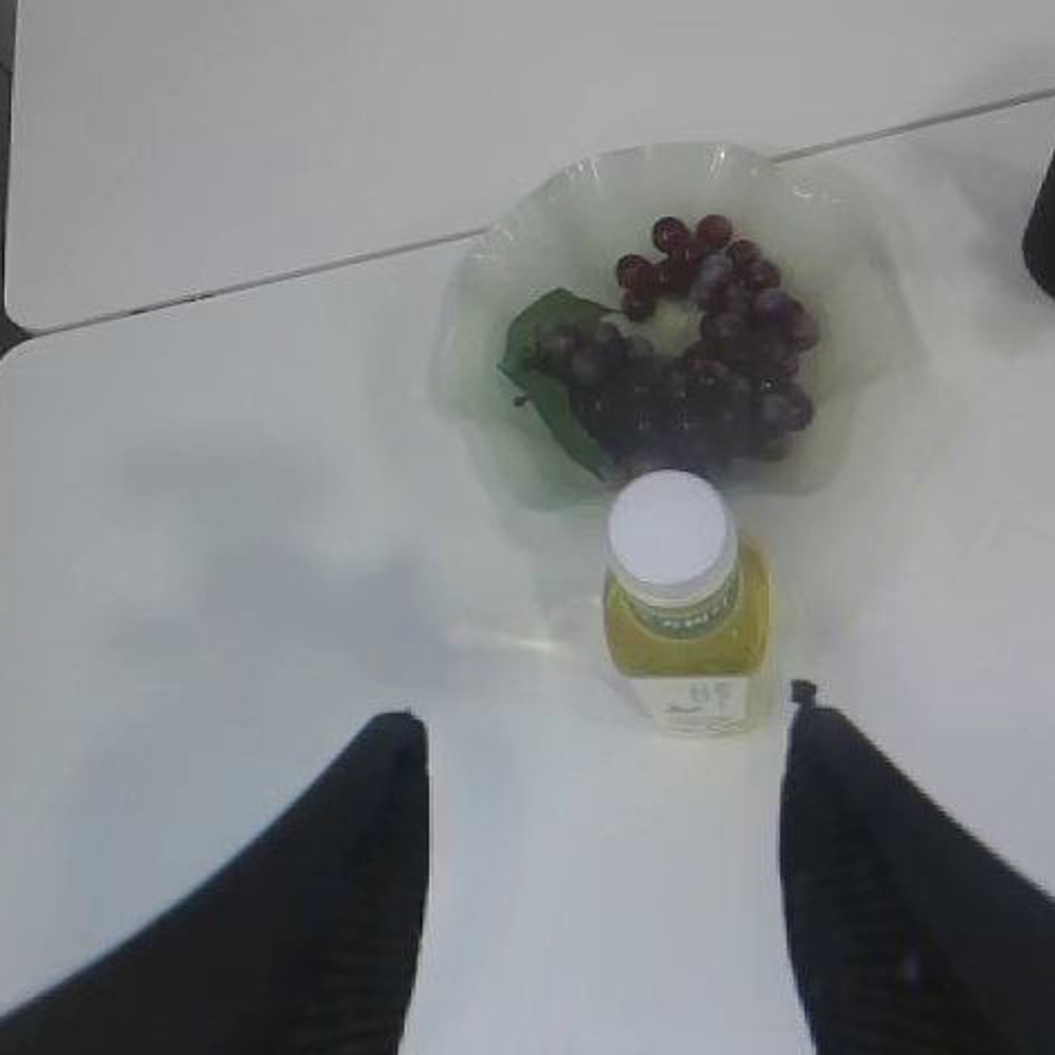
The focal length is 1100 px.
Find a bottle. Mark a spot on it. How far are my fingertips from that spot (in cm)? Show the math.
Where the fingertips would meet: at (604, 791), depth ≈ 12.0 cm
Bottle: at (687, 586), depth ≈ 33.4 cm
Ahead = object depth − fingertip depth = 33.4 − 12.0 = 21.4 cm
Right of the fingertips ≈ 2.9 cm
Down from the fingertips ≈ -0.6 cm
Distance = √(ahead² + right² + down²) = √(21.4² + 2.9² + (-0.6)²) = 21.6 cm
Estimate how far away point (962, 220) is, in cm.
59.5
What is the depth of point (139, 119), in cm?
72.6
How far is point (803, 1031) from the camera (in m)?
0.458
